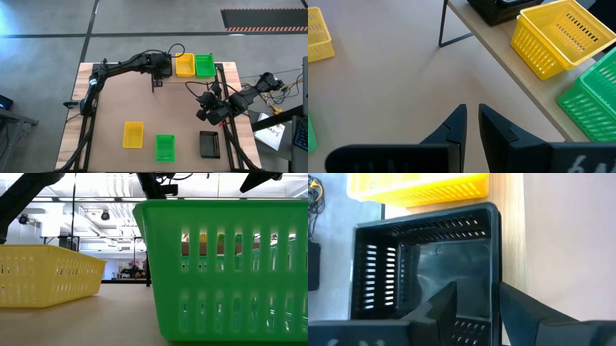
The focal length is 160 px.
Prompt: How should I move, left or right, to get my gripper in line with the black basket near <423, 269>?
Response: Left, judging by the image.

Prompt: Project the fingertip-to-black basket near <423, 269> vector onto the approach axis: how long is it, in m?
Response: Roughly 0.088m ahead of the tips.

